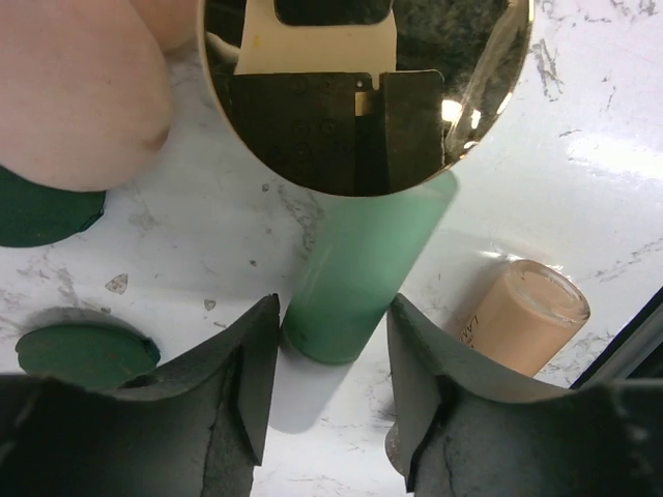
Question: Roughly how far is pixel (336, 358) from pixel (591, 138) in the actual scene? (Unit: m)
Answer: 0.110

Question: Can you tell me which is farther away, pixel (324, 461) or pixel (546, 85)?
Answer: pixel (324, 461)

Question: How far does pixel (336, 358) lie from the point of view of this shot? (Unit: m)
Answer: 0.139

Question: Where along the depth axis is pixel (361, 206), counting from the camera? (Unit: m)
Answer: 0.114

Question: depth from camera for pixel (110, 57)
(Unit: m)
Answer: 0.085

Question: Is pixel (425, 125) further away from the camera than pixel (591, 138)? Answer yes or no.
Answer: no

